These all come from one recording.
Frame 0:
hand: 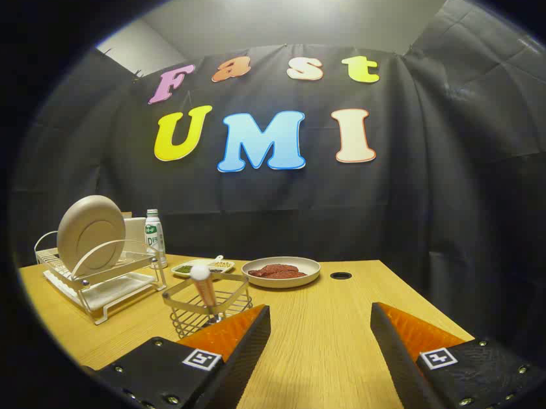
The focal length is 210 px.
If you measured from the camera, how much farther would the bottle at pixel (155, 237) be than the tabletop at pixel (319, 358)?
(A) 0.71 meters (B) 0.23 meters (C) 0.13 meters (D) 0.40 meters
(D)
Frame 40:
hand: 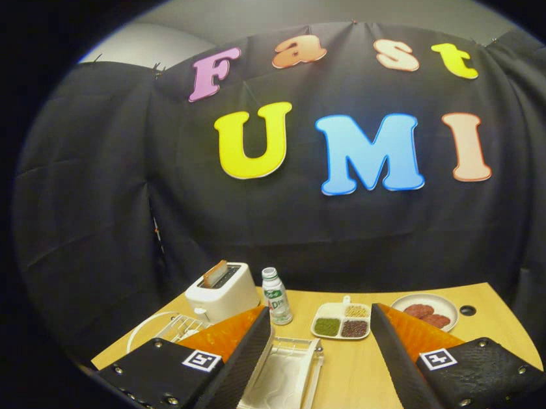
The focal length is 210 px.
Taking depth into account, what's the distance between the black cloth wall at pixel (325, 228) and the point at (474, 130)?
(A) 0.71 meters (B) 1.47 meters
(A)
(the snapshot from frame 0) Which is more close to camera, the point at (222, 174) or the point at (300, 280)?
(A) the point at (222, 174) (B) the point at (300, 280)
(B)
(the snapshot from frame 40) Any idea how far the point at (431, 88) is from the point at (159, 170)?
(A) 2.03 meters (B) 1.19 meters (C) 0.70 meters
(B)
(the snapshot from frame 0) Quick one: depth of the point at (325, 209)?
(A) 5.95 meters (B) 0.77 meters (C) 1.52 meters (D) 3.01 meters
(B)
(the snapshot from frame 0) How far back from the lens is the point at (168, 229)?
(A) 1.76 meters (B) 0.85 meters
(B)
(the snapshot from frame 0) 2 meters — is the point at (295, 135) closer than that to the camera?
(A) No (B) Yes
(B)
